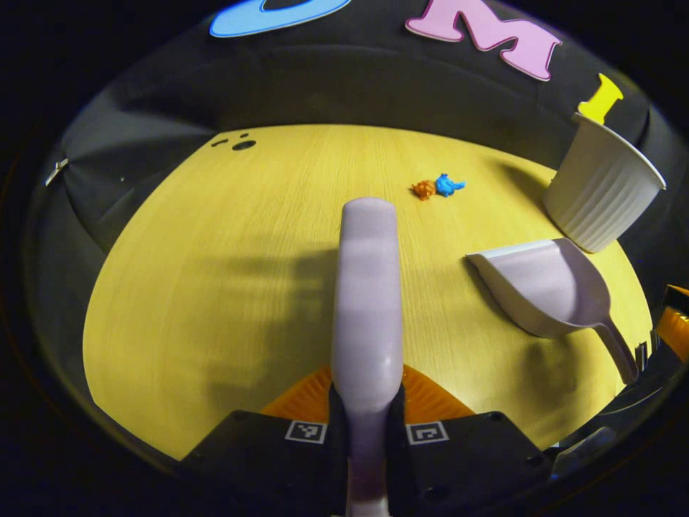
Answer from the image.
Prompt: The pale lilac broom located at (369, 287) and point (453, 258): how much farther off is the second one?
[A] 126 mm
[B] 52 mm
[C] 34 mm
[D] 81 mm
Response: A

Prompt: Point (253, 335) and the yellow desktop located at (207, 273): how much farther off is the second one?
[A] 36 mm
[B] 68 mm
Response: A

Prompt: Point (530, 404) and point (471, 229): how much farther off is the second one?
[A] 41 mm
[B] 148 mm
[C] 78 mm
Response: B

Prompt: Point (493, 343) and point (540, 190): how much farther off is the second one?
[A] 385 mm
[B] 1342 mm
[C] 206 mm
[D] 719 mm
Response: C

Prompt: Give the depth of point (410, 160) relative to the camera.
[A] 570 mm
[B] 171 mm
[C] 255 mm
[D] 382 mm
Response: D

